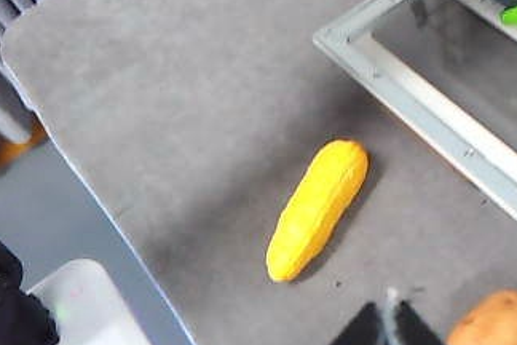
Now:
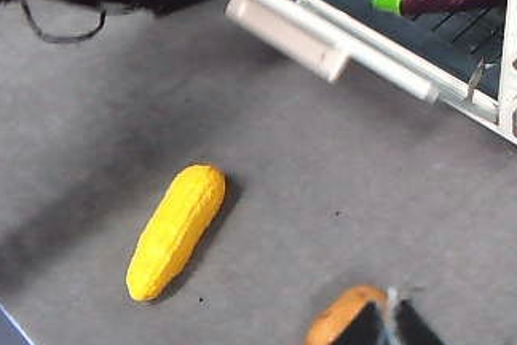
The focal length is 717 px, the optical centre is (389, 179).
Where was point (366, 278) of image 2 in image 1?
[512, 278]
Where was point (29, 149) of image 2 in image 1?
[178, 112]
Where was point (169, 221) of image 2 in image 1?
[310, 201]
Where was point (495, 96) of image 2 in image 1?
out of view
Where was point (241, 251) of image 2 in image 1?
[381, 236]
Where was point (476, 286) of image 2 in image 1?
out of view
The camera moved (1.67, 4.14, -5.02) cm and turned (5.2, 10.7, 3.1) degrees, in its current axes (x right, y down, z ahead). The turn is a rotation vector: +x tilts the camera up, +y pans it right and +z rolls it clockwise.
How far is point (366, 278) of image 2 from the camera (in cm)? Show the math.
In image 1: (512, 278)
Lens distortion: small
Without the rotation = (512, 278) rotated by (-5.2, -10.7, -3.1) degrees = (385, 340)
Disparity in y = 340 - 278 = 62 px
Pixels from centre = 340 - 179 = 161 px
Depth = (focal length × move down - pixels from centre × move ahead) / disparity = (717 × 4.14 - 161 × (-5.02)) / 62 = (2968.38 - (-808.22)) / 62 = 3776.6 / 62 = 60.9 cm
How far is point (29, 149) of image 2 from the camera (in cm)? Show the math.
In image 1: (178, 112)
Lens distortion: small
Without the rotation = (178, 112) rotated by (-5.2, -10.7, -3.1) degrees = (21, 191)
Disparity in y = 191 - 149 = 42 px
Pixels from centre = 191 - 179 = 12 px
Depth = (focal length × move down - pixels from centre × move ahead) / disparity = (717 × 4.14 - 12 × (-5.02)) / 42 = (2968.38 - (-60.24)) / 42 = 3028.62 / 42 = 72.1 cm
